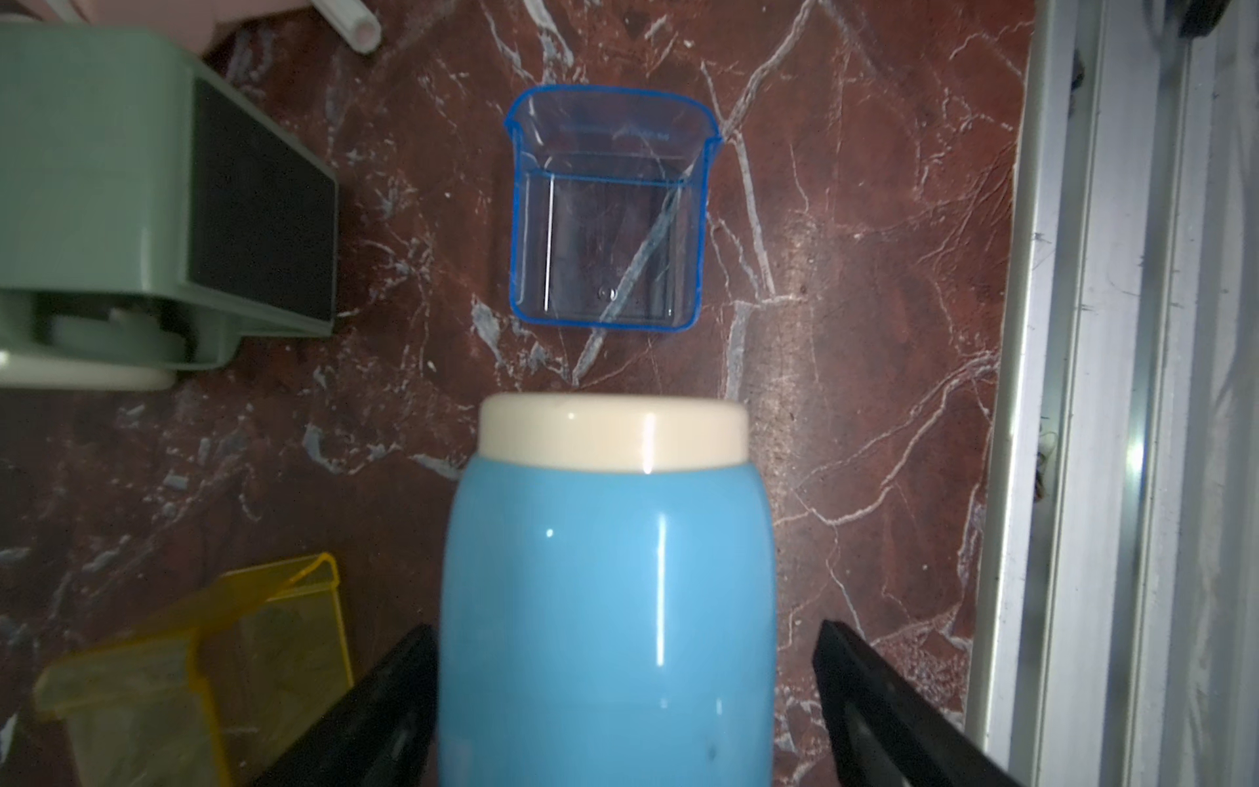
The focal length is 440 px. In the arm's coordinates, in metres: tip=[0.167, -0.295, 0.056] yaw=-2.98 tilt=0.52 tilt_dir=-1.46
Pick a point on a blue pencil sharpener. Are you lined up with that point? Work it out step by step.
Blue pencil sharpener: pixel (608, 578)
Where the gripper would land: (629, 640)
Error right in the picture ≈ -0.004 m
Error up in the picture ≈ 0.025 m
Picture right, in the arm's axes = (cos(yaw), sin(yaw)) = (cos(-2.98), sin(-2.98)) = (-0.987, -0.161)
Picture up, in the arm's axes = (-sin(yaw), cos(yaw)) = (0.161, -0.987)
Move = error right * picture right + error up * picture up = -0.004 * (-0.987, -0.161) + 0.025 * (0.161, -0.987) = (0.008, -0.024) m
Goal = tip + move = (0.167, -0.295) + (0.008, -0.024) = (0.175, -0.319) m
Distance to move = sqrt(0.008^2 + (-0.024)^2) = 0.025 m
Lined up (within 0.02 m)? 0.025 >= 0.02, so no
